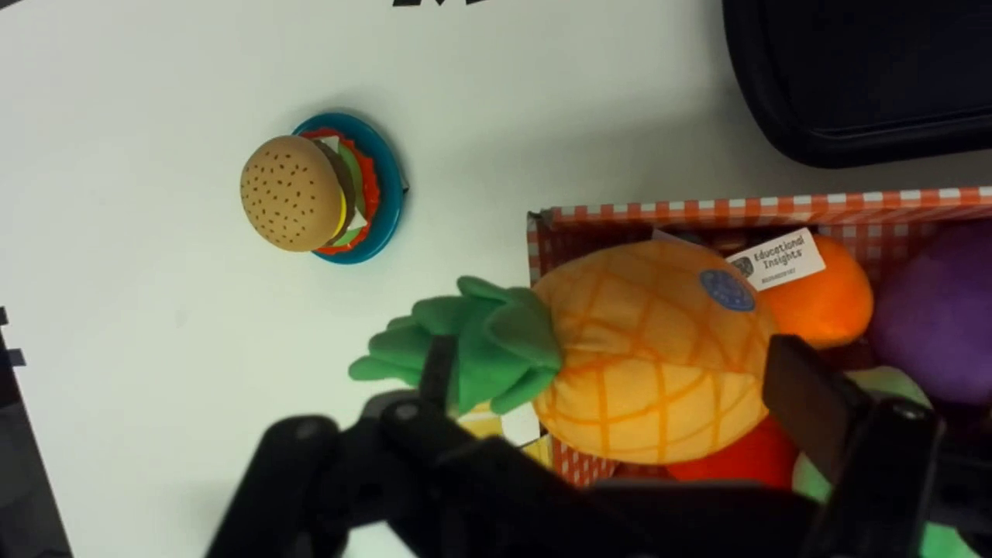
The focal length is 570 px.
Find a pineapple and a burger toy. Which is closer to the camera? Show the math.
Pineapple: at (628, 343), depth ≈ 18.7 cm
Burger toy: at (322, 180), depth ≈ 31.7 cm
Compare the depths: 18.7 < 31.7
Closer: pineapple
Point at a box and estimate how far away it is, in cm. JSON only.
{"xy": [573, 233], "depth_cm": 26.3}
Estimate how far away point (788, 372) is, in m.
0.14
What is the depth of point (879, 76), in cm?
26.0
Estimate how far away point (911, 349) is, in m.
0.24
